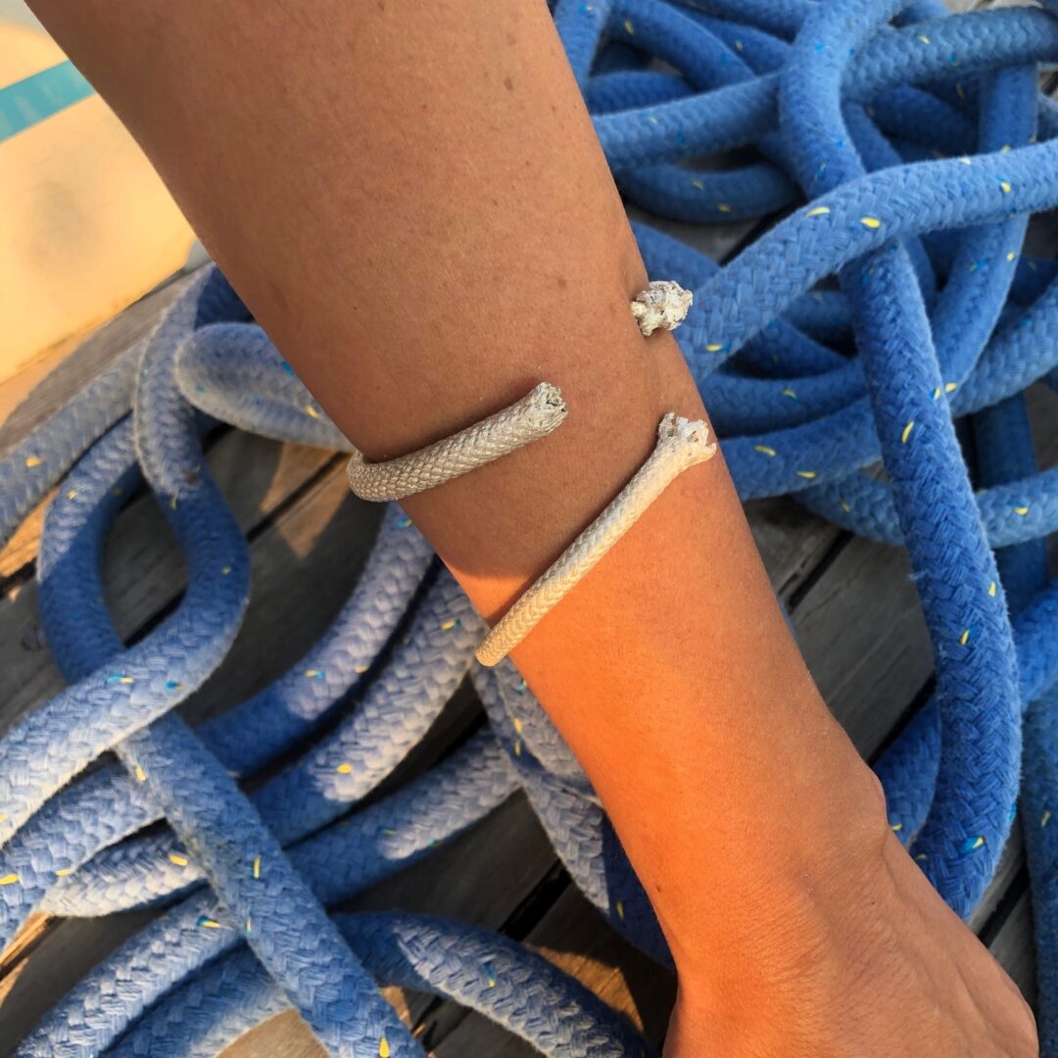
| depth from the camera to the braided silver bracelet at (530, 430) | 309 millimetres |
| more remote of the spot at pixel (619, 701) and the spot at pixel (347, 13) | the spot at pixel (619, 701) |
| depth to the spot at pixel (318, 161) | 286 millimetres |
